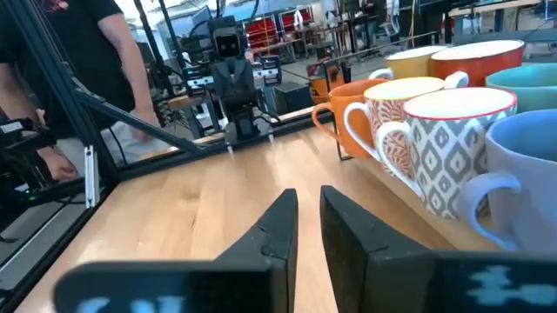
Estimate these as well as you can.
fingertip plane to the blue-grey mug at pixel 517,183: 6.1 centimetres
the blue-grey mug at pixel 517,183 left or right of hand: Right
